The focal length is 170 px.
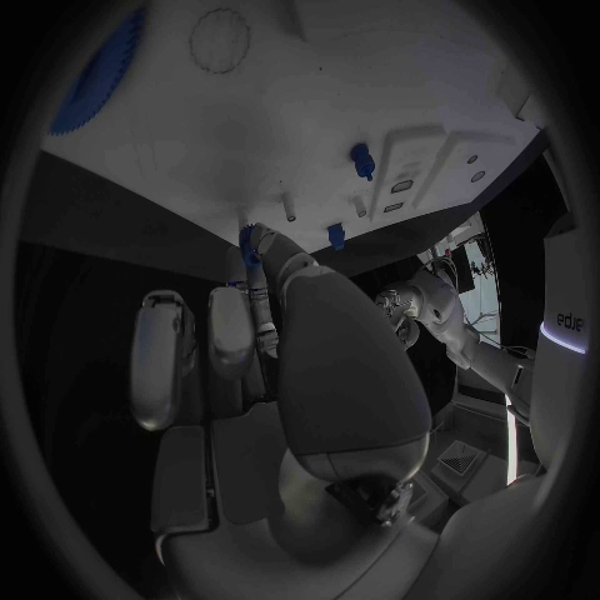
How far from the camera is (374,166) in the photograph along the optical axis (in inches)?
3.84

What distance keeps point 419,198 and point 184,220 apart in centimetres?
24.9

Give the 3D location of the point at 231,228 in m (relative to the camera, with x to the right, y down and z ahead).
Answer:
(-0.059, -0.053, 0.146)

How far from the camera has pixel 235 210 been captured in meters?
0.126

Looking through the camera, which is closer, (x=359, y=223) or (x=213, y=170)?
(x=213, y=170)

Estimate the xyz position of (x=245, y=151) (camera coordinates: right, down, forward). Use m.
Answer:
(-0.029, -0.069, 0.082)

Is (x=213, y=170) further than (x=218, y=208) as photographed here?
No

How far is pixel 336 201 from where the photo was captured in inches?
6.23

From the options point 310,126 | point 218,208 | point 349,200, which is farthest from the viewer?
point 349,200

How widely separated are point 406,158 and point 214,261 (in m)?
0.221

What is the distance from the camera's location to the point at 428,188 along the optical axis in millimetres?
137

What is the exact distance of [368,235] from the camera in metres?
0.268

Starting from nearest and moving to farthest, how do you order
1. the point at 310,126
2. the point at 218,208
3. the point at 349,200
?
the point at 310,126, the point at 218,208, the point at 349,200

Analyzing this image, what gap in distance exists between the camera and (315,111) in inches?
2.72

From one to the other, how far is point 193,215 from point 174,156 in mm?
50

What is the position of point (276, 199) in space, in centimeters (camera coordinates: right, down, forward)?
(-1.5, -6.7, 13.2)

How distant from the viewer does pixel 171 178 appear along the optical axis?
7.5 cm

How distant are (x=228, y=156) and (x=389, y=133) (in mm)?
108

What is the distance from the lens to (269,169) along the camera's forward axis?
101 millimetres

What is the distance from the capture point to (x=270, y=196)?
12.7 cm

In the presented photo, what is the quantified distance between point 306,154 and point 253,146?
3.6 centimetres

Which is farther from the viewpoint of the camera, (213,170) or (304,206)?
(304,206)

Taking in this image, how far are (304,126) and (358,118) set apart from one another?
3.4 cm
